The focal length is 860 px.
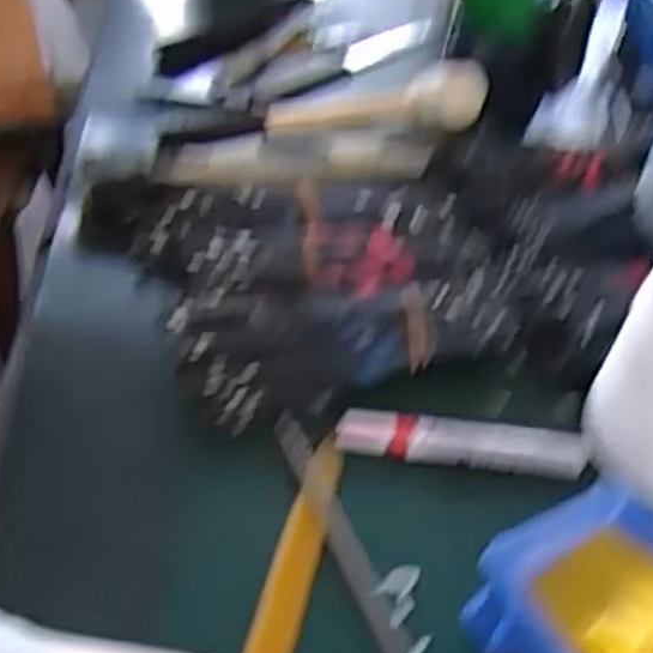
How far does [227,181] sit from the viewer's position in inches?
24.15

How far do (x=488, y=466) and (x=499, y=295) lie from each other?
11.7cm

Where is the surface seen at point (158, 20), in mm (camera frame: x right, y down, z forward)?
(-219, -400, 1109)

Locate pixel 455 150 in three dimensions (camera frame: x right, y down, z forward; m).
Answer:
(0.098, -0.135, 0.655)

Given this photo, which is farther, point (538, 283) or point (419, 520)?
point (538, 283)

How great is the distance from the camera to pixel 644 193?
66.2 cm

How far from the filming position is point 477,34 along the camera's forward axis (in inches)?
28.91

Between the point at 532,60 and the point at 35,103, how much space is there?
63.5 centimetres

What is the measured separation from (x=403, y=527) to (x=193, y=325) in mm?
168

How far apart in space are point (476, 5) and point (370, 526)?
0.494 meters

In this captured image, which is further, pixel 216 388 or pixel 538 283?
pixel 538 283

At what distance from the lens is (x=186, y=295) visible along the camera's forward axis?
537 mm

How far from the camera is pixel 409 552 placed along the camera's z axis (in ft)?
1.494

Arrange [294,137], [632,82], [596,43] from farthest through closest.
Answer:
[596,43], [632,82], [294,137]

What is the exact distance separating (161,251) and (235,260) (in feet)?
0.180

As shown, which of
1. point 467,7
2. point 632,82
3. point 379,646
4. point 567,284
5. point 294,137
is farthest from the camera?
point 632,82

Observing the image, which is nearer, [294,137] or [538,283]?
[538,283]

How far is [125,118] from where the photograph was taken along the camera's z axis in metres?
0.703

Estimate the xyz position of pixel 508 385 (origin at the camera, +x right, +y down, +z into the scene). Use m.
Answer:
(0.114, 0.036, 0.548)

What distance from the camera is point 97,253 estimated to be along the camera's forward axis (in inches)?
22.90

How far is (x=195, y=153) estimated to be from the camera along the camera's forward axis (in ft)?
2.082

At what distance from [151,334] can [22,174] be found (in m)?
0.672

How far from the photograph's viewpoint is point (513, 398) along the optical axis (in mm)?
550
